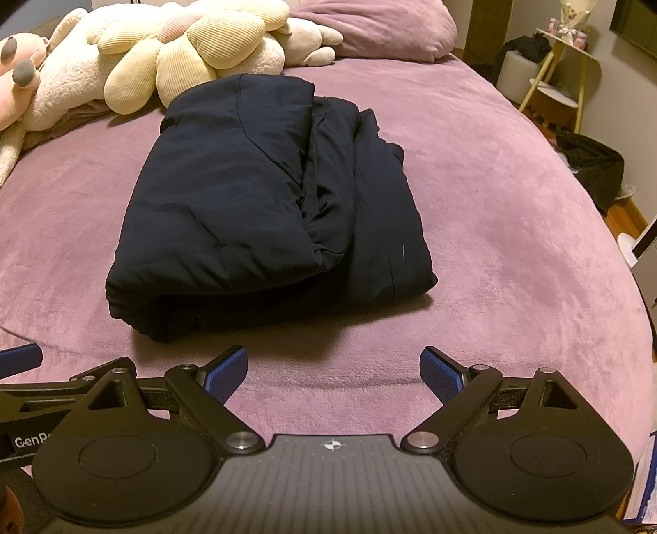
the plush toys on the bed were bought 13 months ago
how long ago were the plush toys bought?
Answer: they were bought 13 months ago.
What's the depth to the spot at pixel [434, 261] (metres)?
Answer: 0.291 meters
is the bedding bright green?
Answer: no, it's pink
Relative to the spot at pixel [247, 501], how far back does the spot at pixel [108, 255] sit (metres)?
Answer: 0.268 meters
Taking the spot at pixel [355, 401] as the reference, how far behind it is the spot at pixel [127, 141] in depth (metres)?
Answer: 0.287 meters
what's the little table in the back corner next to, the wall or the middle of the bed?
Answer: next to the wall
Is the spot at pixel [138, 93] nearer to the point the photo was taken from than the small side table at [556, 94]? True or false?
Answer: true
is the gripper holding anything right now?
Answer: no, nothing, its jaws are open
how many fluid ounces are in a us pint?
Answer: there are 16 fluid ounces in a us pint.
